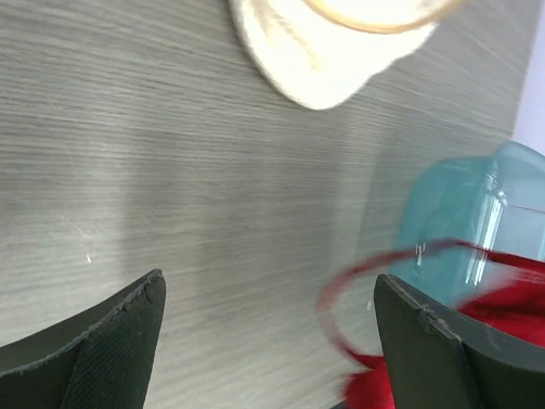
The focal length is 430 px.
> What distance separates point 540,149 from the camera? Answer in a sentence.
Looking through the camera, point 540,149 is about 69.3 centimetres away.
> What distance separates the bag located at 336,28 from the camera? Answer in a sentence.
Looking through the camera, the bag located at 336,28 is about 22.1 centimetres away.
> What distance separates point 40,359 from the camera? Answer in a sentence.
Looking through the camera, point 40,359 is about 7.2 centimetres away.
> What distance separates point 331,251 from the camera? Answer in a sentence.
Looking through the camera, point 331,251 is about 34.0 centimetres away.
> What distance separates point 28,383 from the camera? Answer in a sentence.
Looking through the camera, point 28,383 is about 6.5 centimetres away.
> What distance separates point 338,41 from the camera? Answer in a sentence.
Looking through the camera, point 338,41 is about 22.9 centimetres away.
